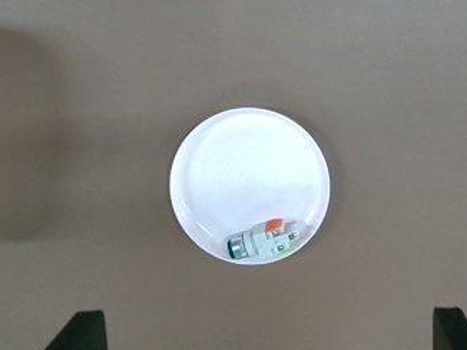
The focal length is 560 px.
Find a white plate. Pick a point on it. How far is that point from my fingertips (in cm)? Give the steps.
Where the fingertips would meet: pixel (270, 319), depth ≈ 16.4 cm
White plate: pixel (248, 168), depth ≈ 64.8 cm
Ahead = object depth - fingertip depth = 64.8 - 16.4 = 48.4 cm
Right of the fingertips ≈ -5.7 cm
Down from the fingertips ≈ 0.0 cm
Distance = √(ahead² + right² + down²) = √(48.4² + (-5.7)² + 0.0²) = 48.7 cm
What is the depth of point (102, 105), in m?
0.65
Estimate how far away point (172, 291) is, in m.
0.68
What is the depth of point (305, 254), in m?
0.67
